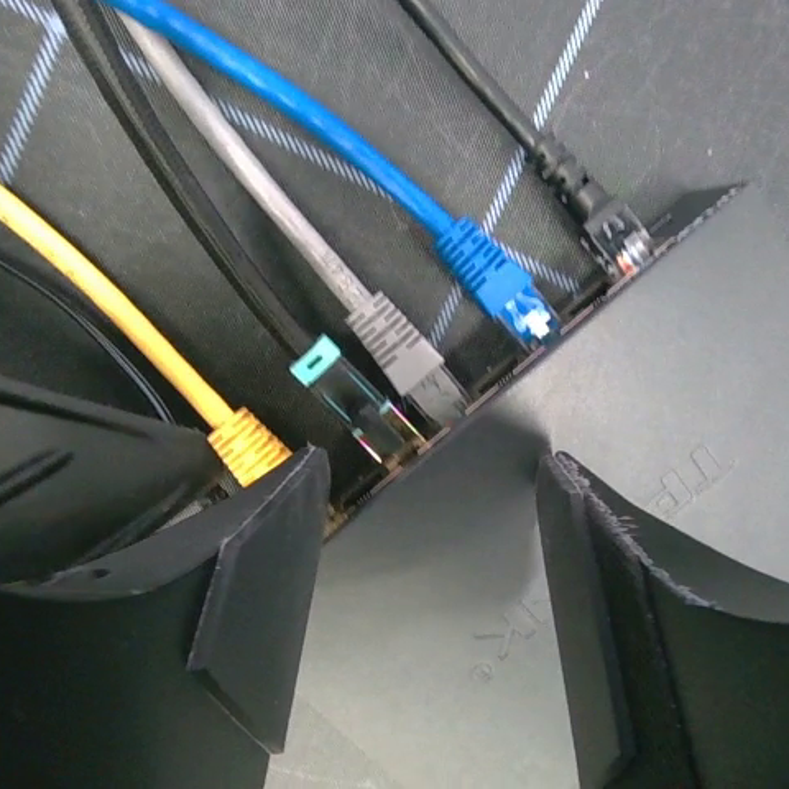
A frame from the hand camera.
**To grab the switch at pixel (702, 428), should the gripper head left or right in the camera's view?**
right

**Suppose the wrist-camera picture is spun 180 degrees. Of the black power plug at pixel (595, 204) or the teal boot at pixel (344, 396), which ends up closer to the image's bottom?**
the black power plug

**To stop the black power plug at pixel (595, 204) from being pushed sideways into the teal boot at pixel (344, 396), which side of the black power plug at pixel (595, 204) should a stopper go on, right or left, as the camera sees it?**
left

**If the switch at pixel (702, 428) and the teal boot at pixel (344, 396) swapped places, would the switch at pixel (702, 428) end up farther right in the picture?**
no

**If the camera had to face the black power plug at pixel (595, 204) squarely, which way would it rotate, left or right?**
right

